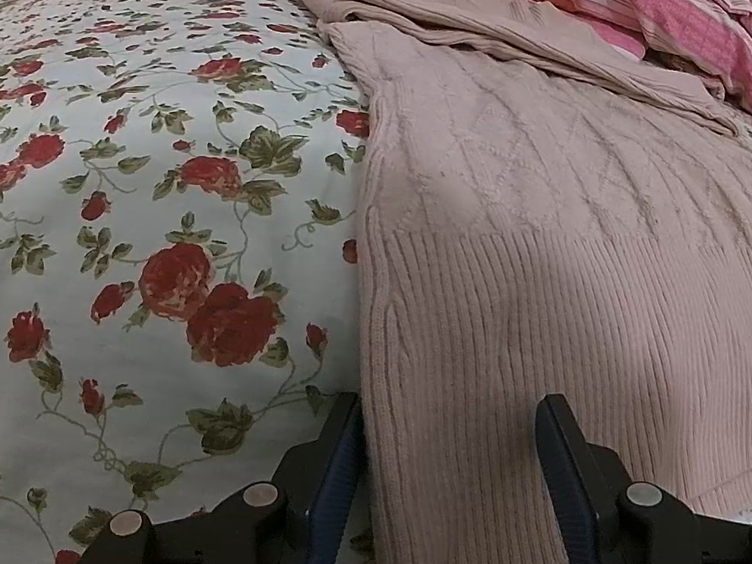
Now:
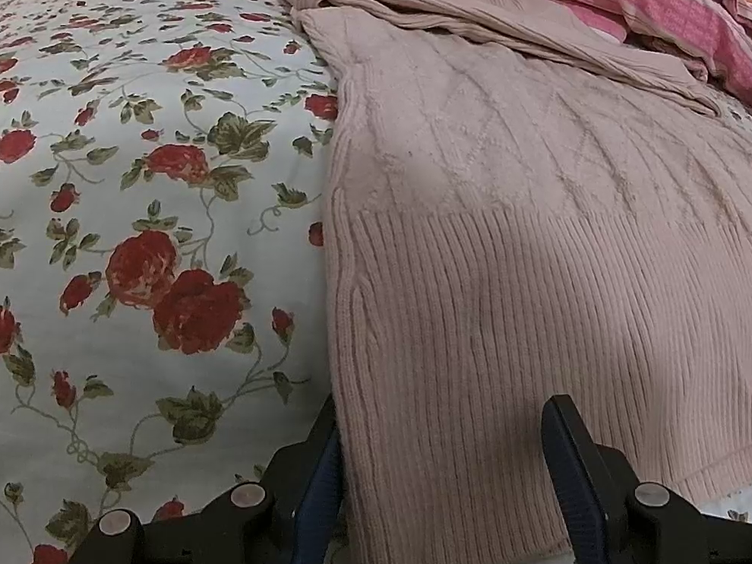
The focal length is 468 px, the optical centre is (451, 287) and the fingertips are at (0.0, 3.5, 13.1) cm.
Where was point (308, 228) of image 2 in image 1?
[341, 245]
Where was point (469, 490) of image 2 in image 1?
[493, 504]
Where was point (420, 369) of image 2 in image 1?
[450, 386]
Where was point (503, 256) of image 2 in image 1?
[531, 278]
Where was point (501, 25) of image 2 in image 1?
[525, 42]
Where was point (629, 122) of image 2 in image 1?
[651, 144]
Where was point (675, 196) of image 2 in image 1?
[695, 219]
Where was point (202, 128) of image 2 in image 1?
[234, 140]
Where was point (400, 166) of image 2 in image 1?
[433, 187]
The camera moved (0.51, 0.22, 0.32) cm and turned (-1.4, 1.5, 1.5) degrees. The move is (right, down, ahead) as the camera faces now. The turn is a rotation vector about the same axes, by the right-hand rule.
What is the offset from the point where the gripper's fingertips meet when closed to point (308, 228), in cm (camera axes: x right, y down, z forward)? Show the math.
Match in image 1: (341, 245)
Lens distortion: too large to triangulate
Depth by eye: about 12.5 cm
Right of the camera: about -4.0 cm
Down from the camera: about -1.6 cm
From the fingertips = (right, down, depth) - fingertips = (-4.0, -1.6, 12.5) - (0.0, 3.5, 13.1) = (-4.0, -5.1, -0.6) cm
Would closing now pinch that exact spot? no
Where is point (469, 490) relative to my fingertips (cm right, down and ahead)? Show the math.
Match in image 1: (493, 504)
Lens distortion: too large to triangulate
Depth by eye: about 11.2 cm
Right of the camera: about 0.5 cm
Down from the camera: about 5.2 cm
From the fingertips = (right, down, depth) - fingertips = (0.5, 5.2, 11.2) - (0.0, 3.5, 13.1) = (0.5, 1.7, -1.9) cm
Would closing now pinch that exact spot? maybe
